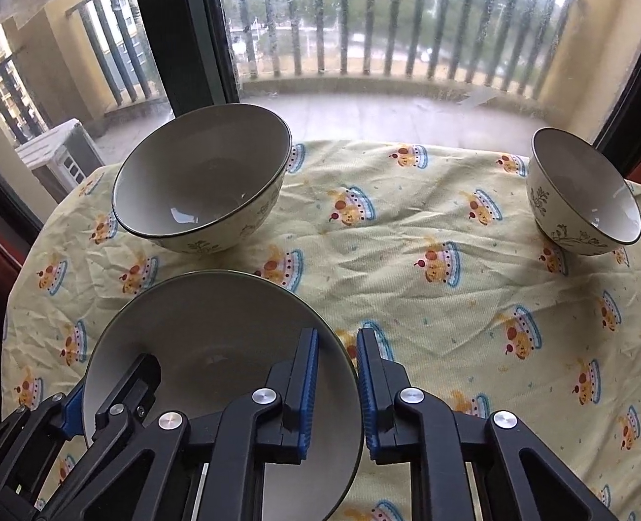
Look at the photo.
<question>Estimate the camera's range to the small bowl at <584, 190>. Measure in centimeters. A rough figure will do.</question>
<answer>Its depth is about 20 cm.</answer>
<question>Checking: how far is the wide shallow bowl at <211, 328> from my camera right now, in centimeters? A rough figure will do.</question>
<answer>Its depth is about 14 cm.</answer>
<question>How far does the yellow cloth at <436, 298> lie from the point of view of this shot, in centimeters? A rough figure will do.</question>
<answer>I'd say 20 cm.</answer>
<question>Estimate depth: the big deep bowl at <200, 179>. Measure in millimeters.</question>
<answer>Roughly 220 mm from the viewpoint.</answer>
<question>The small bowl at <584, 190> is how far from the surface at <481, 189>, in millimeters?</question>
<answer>That's roughly 112 mm.</answer>
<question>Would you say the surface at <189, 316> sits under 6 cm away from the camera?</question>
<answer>nope</answer>
